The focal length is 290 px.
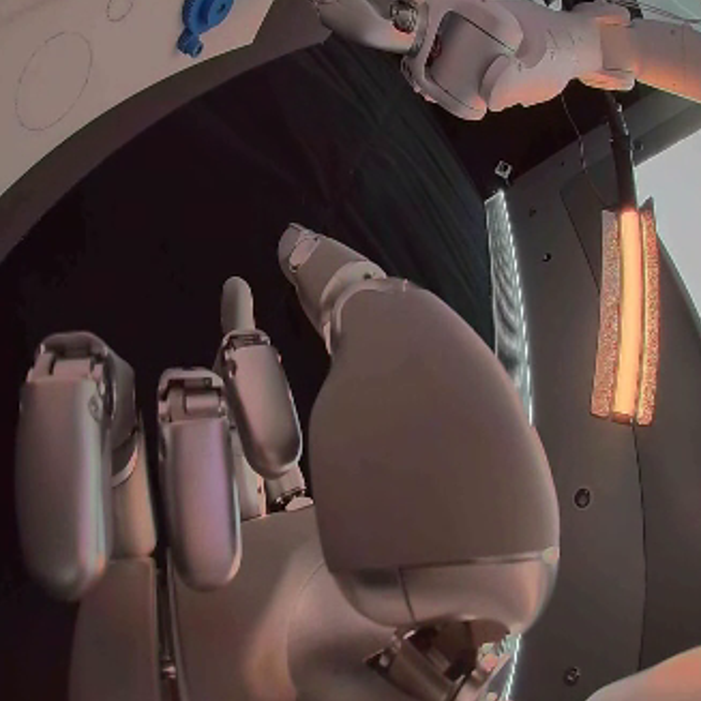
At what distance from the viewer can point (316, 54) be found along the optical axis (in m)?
1.208

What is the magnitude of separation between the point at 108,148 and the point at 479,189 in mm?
3362

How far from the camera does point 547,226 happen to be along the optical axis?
6.376 feet

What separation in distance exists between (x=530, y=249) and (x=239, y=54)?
2325mm

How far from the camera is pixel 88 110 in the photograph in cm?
13.9

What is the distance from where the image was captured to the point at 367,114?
1427 millimetres

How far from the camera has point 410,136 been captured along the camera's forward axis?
1.807m

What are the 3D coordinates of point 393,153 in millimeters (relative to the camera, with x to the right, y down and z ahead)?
(267, -906, 1528)

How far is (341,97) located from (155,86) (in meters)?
1.343

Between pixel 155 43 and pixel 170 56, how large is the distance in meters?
0.035

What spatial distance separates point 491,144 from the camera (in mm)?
2479

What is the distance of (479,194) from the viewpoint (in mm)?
2832

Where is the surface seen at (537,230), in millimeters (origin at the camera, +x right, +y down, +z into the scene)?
(1525, -753, 2029)

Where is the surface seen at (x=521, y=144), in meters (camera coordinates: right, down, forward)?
(1.729, -1.578, 2.330)

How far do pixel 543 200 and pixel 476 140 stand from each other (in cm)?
87.2

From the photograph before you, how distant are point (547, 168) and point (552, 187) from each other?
0.982 ft

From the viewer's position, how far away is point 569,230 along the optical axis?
1.739 meters

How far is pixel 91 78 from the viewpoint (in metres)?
0.120
